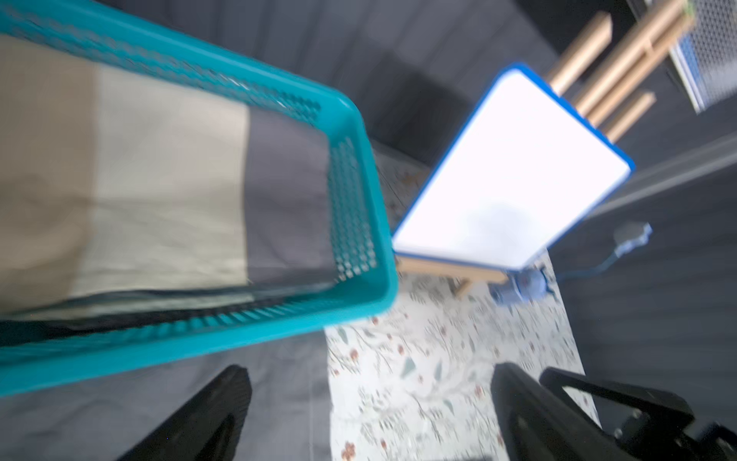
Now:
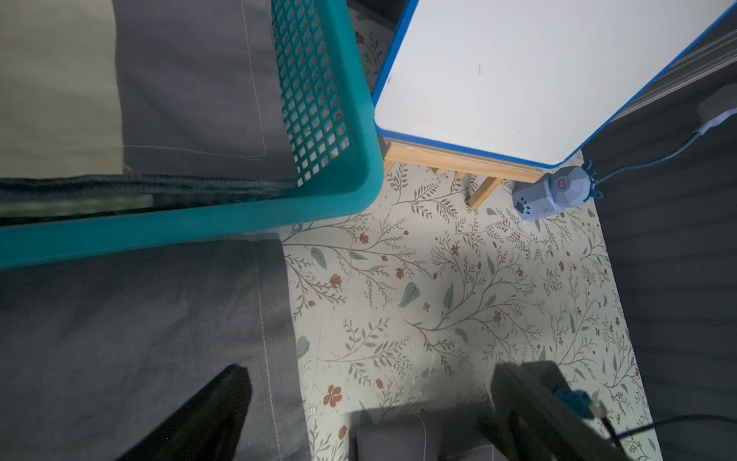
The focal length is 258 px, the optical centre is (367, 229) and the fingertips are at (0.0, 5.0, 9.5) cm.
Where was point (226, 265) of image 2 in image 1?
[291, 342]
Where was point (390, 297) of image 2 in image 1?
[393, 369]
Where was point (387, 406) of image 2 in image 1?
out of view
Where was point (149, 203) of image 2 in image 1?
[251, 300]
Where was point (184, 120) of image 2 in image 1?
[277, 247]
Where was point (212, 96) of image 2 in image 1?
[292, 229]
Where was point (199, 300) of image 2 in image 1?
[273, 367]
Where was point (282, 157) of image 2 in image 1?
[329, 265]
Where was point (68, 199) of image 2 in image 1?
[213, 299]
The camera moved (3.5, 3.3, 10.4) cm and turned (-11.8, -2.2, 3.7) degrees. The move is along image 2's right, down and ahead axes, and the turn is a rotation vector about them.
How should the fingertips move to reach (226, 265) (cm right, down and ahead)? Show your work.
Match in image 1: (291, 342)
Lens distortion: small
Without the rotation = (291, 342) rotated by (11.8, 2.2, -3.7) degrees = (311, 286)
Disparity in x = 311 − 226 = 85 px
Pixels from centre = 311 − 367 = -56 px
Depth = (focal length × move right − pixels from centre × move ahead) / disparity = (258 × 3.5 − (-56) × 10.4) / 85 = (903 − (-582.4)) / 85 = 1485.4 / 85 = 17.5 cm
Right of the camera = (x − centre x) × depth / focal length = (226 − 367) × 17.5 / 258 = -9.6 cm
Down from the camera = (y − centre y) × depth / focal length = (265 − 229) × 17.5 / 258 = 2.4 cm
From the fingertips = (right, down, depth) − fingertips = (-9.6, 2.4, 17.5) − (0.0, 5.0, 9.5) = (-9.6, -2.6, 8.0) cm
Would closing now pinch that exact spot? no
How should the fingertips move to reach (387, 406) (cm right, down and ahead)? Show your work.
Match in image 1: out of view, so can't triangulate
Depth ≈ 24.6 cm
Right of the camera ≈ 1.9 cm
Down from the camera ≈ 15.8 cm
From the fingertips = (right, down, depth) − fingertips = (1.9, 15.8, 24.6) − (0.0, 5.0, 9.5) = (1.9, 10.8, 15.1) cm
Would closing now pinch that exact spot? no
